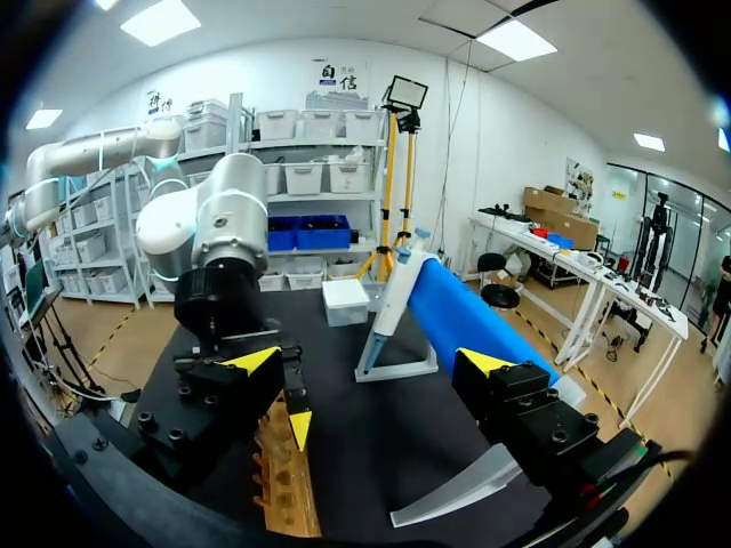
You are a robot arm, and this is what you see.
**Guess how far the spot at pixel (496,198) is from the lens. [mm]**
Maybe 2669 millimetres.

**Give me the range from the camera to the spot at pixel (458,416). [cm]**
Estimated at 33.8 centimetres.

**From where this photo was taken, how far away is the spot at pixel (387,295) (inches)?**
I'd estimate 11.4 inches.

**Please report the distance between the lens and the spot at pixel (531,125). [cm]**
Maybe 237.4 centimetres.

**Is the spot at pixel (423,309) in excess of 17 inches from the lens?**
No

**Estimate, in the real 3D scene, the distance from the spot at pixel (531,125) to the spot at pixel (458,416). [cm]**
Just about 369.2 centimetres.

